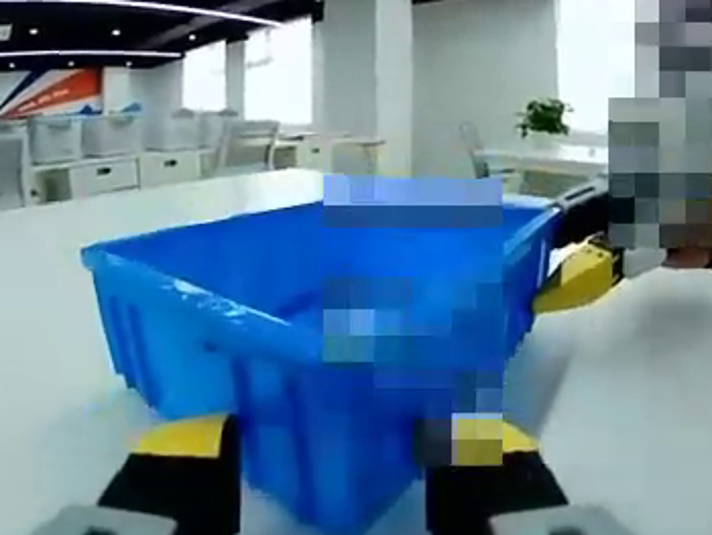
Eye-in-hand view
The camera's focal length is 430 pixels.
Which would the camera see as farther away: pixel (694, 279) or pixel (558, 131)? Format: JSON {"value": "pixel (558, 131)"}
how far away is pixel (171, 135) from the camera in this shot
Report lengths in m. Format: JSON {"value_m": 2.22}
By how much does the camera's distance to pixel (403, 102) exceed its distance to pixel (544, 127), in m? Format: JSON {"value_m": 1.86}
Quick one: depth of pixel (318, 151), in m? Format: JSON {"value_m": 3.09}
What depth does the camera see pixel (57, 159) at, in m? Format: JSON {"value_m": 1.71}
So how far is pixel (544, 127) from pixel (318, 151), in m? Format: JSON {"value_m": 1.63}
